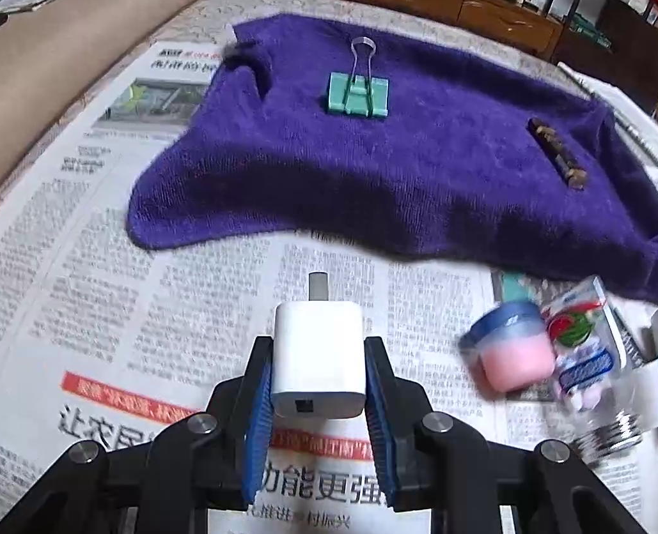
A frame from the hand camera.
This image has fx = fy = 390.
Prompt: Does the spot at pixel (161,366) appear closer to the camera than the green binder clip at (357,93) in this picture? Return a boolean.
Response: true

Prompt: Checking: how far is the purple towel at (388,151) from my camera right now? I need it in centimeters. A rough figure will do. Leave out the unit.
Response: 23

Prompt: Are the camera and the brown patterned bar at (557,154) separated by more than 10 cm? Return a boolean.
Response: true

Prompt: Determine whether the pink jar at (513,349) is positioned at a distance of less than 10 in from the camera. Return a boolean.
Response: true

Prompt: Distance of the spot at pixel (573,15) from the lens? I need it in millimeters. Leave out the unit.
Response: 1605

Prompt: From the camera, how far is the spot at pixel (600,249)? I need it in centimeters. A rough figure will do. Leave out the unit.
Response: 18

